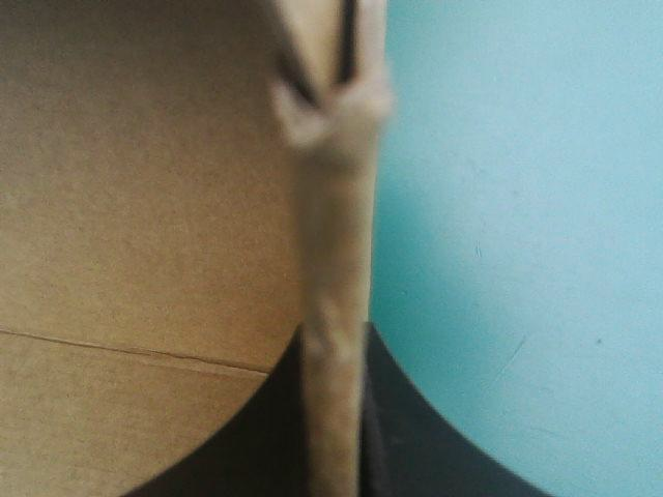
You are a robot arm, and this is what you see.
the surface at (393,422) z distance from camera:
7.8cm
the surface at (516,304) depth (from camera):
28.0cm
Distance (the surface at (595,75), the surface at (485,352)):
16.6cm
